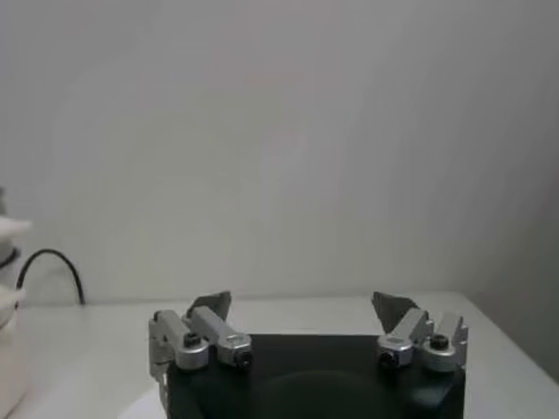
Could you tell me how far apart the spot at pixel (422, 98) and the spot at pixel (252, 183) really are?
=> Around 280 millimetres.
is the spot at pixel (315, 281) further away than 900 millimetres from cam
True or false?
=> False.
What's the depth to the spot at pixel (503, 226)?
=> Around 553 millimetres.
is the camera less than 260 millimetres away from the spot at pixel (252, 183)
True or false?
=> False.
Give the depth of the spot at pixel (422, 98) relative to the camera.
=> Around 532 millimetres.
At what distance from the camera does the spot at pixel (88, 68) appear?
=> Around 580 millimetres.
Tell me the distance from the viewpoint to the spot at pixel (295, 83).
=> Around 546 millimetres.
